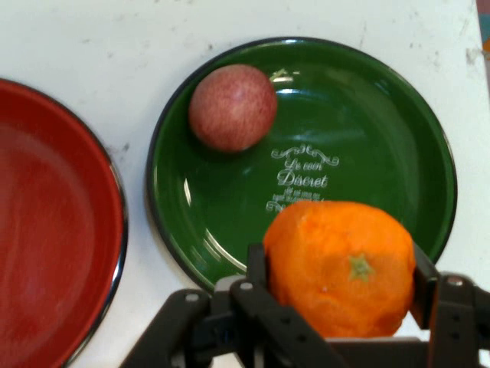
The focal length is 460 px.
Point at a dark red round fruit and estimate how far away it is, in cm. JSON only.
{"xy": [232, 106], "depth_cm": 32.3}
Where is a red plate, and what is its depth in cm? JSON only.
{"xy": [46, 229], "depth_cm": 34.0}
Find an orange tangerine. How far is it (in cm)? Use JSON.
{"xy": [338, 267], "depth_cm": 14.9}
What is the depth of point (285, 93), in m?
0.388
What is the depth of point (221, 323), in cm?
13.0
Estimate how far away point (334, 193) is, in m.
0.364
